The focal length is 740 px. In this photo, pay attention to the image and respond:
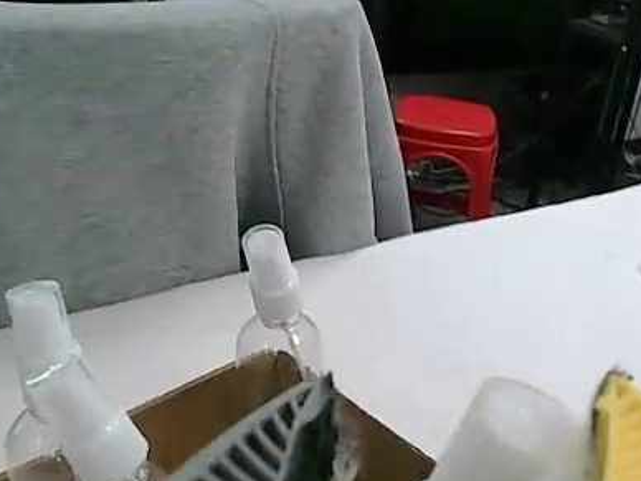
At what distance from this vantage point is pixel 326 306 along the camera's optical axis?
551 mm

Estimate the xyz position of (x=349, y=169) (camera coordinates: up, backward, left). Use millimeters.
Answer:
(58, -608, -24)

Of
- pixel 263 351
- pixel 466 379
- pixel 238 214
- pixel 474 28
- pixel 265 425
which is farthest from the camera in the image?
pixel 474 28

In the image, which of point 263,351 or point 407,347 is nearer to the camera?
point 263,351

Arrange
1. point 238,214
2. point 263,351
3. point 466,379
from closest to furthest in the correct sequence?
1. point 263,351
2. point 466,379
3. point 238,214

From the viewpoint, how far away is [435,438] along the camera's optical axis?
435mm

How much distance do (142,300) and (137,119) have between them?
133 mm

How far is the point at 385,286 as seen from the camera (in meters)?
0.579

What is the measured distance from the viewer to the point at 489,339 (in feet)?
1.710

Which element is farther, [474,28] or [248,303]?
[474,28]

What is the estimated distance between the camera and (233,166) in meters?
0.554

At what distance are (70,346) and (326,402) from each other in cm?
19.7

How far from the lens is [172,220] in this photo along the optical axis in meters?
0.542

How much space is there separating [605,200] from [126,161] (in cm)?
47.7

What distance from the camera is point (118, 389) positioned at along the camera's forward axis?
466mm

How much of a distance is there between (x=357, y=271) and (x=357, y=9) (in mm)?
204

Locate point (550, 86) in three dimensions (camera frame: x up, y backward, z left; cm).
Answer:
(46.0, -217.4, -68.8)

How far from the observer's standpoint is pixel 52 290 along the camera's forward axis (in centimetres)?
28.8

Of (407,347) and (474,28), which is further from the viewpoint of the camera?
(474,28)

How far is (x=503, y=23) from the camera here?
7.414ft

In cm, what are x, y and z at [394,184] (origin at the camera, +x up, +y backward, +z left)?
(5.2, -69.1, -6.8)

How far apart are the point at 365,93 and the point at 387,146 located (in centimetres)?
6.4

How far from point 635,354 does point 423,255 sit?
189mm
